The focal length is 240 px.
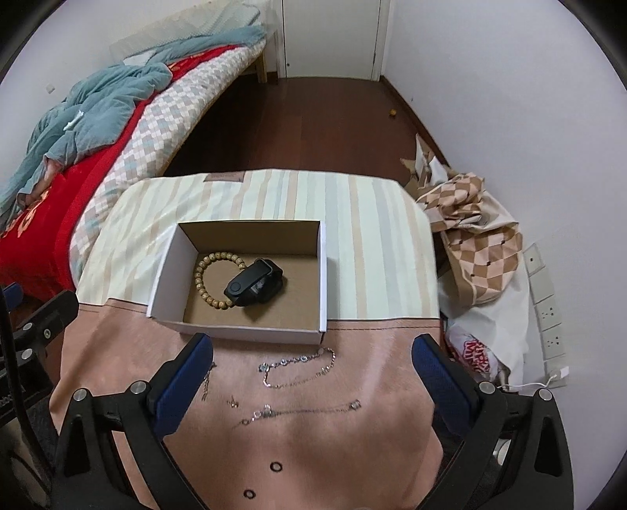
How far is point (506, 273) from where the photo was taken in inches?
20.04

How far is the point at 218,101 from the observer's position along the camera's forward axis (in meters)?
1.477

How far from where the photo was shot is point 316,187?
37.2cm

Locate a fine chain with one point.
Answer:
[301,411]

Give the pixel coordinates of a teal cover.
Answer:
[98, 105]

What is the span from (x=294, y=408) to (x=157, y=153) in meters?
0.621

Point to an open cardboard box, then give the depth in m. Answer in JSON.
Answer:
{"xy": [324, 270], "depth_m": 0.227}

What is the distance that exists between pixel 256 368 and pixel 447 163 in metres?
1.244

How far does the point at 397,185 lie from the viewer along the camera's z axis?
0.372 meters

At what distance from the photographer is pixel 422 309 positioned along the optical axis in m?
0.280

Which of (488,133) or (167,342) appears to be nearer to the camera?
(167,342)

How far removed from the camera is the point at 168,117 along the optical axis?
0.523m

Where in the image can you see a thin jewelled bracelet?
[297,369]

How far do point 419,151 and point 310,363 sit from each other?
833mm

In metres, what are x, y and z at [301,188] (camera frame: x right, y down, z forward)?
(-0.016, -0.124, 0.371)

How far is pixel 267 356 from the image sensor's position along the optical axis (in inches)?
10.08

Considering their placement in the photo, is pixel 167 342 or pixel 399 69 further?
pixel 399 69

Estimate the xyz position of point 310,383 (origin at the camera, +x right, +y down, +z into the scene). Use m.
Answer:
(-0.001, 0.128, 0.243)

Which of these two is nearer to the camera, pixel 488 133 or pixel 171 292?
pixel 171 292

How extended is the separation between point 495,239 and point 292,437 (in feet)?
2.329

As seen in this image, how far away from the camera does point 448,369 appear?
73mm

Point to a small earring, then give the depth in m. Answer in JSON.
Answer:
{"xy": [233, 403], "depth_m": 0.229}

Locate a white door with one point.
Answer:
[329,35]
